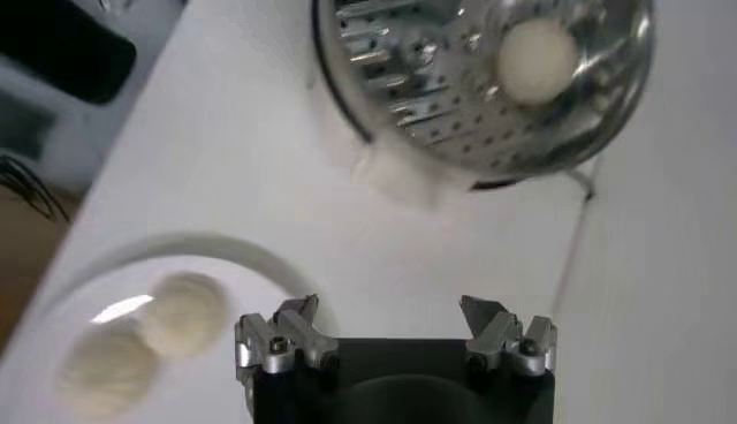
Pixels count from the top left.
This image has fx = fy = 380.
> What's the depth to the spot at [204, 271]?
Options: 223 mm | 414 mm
414 mm
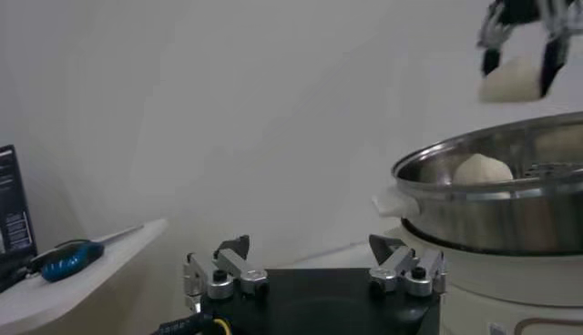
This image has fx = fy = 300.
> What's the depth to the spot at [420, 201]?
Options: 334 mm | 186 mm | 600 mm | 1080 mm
334 mm
